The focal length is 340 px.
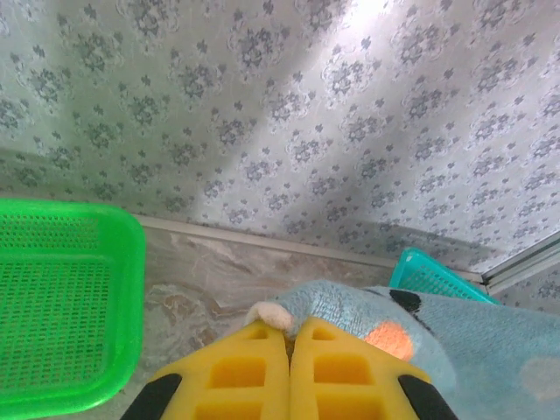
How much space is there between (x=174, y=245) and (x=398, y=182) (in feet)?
1.32

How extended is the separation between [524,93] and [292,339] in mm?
512

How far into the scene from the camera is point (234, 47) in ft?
1.27

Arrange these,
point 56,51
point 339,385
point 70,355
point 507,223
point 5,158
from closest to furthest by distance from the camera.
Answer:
point 339,385
point 56,51
point 70,355
point 5,158
point 507,223

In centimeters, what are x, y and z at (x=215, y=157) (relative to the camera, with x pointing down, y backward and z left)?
(-8.1, -52.3, 10.4)

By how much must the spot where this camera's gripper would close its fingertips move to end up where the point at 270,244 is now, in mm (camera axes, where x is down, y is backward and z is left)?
(32, -587, 28)

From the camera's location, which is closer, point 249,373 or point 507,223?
point 249,373

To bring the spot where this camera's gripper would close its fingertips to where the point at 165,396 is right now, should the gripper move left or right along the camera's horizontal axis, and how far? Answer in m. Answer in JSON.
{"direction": "left", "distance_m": 0.021}

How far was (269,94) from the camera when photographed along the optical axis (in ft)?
1.44

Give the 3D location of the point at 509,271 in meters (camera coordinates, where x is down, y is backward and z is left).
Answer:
(0.146, -0.809, -0.536)

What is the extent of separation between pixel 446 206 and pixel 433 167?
11.9cm

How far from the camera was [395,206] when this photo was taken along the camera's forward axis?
0.63m

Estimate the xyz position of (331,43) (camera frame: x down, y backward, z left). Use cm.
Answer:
(-18.9, -38.7, -5.3)

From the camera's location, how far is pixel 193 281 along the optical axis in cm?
57.9

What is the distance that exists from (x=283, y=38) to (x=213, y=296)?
406 mm

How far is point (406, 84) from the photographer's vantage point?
0.43 metres

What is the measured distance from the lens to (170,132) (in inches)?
19.03

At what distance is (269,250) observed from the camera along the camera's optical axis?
667 mm

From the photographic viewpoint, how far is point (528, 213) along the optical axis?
0.66m

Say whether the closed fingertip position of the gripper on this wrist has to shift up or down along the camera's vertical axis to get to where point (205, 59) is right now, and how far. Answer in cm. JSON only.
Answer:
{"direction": "up", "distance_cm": 21.2}

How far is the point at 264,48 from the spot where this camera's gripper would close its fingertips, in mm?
370

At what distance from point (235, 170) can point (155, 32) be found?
8.93 inches

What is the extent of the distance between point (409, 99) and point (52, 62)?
1.445 feet

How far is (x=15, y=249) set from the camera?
0.49m

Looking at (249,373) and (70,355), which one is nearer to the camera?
(249,373)

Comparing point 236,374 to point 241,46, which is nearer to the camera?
point 236,374

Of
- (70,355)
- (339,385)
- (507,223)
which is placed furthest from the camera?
(507,223)
